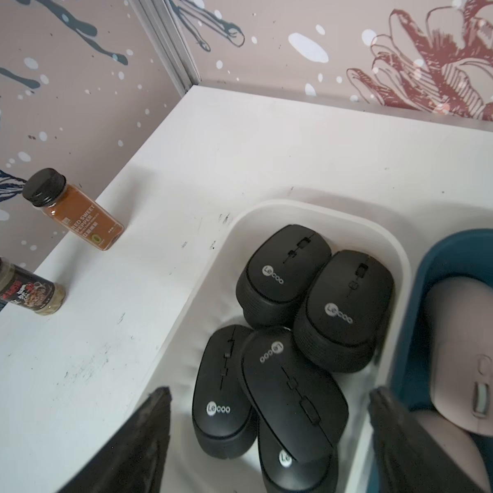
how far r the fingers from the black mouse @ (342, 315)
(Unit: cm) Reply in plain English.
The black mouse @ (342, 315) sits 11.6 centimeters from the gripper's fingertips.
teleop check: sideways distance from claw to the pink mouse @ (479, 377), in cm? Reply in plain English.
The lateral offset of the pink mouse @ (479, 377) from the gripper fingertips is 14.3 centimeters to the right.
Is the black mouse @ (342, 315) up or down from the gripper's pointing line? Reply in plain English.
To aim directly at the black mouse @ (342, 315), the end effector must shift, in its own frame, down.
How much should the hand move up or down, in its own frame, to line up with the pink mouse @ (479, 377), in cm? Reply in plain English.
The TCP, moving up or down in the gripper frame to center on the pink mouse @ (479, 377), needs to go 7.3 centimeters down.
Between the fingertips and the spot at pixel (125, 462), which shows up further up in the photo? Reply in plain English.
In the photo, the fingertips appear further up.
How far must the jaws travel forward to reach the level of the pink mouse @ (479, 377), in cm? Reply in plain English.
The gripper's remaining advance to be level with the pink mouse @ (479, 377) is 7.0 centimeters.
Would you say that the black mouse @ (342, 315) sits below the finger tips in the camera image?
No.
